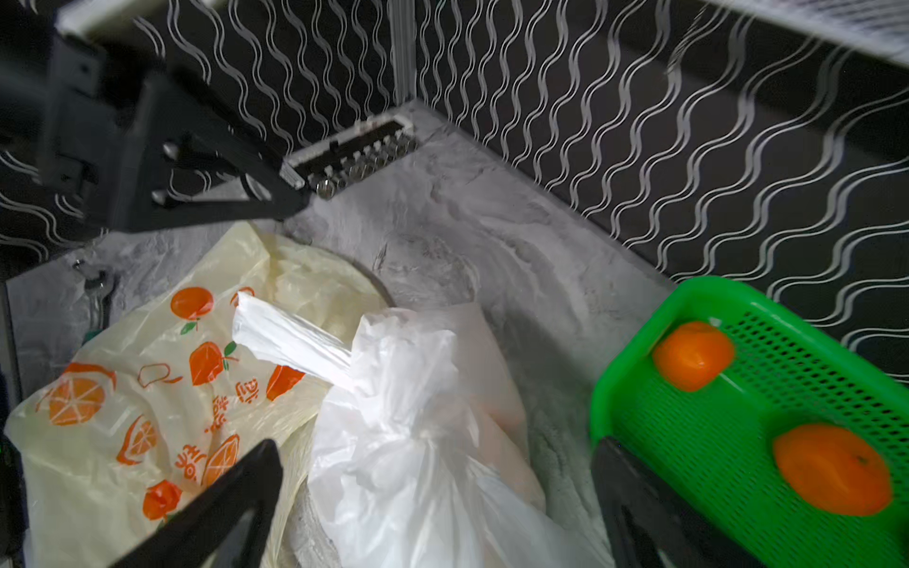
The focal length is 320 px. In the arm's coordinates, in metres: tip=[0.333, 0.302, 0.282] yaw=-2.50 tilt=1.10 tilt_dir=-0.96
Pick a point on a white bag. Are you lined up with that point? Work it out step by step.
White bag: at (419, 442)
Spot straight below the gripper: (430, 490)
Offset right in the picture ≈ -0.007 m
Offset up in the picture ≈ 0.022 m
Picture right, in the arm's axes = (cos(yaw), sin(yaw)) = (cos(-2.50), sin(-2.50)) = (-0.801, -0.598)
Picture up, in the arm's axes = (-sin(yaw), cos(yaw)) = (0.598, -0.801)
Move = offset right × picture right + offset up × picture up = -0.007 × (-0.801, -0.598) + 0.022 × (0.598, -0.801) = (0.019, -0.013) m
Target = tip + move = (0.333, 0.302) + (0.019, -0.013) = (0.352, 0.289) m
Distance to move = √(0.019² + (-0.013)²) = 0.023 m
Lined up (within 0.02 m)? 0.023 ≥ 0.02, so no
